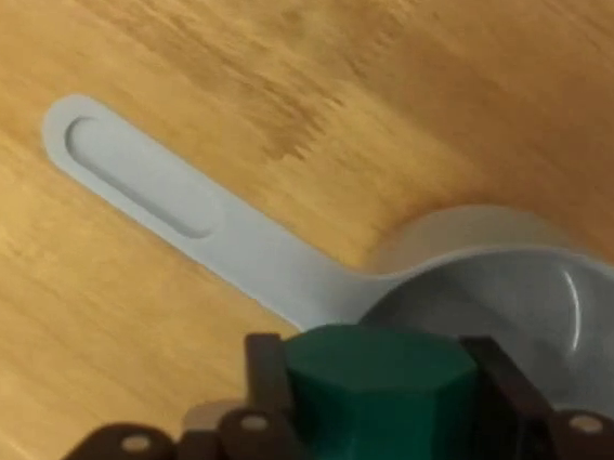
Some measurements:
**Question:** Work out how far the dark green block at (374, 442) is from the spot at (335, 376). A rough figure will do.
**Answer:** approx. 14 mm

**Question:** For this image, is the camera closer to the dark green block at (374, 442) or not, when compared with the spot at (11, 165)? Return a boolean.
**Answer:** true

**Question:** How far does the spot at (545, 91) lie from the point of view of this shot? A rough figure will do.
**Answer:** approx. 229 mm

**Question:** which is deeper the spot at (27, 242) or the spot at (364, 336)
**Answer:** the spot at (27, 242)

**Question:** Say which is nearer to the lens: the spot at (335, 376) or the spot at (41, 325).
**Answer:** the spot at (335, 376)

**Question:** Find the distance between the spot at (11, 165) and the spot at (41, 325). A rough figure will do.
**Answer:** approx. 55 mm

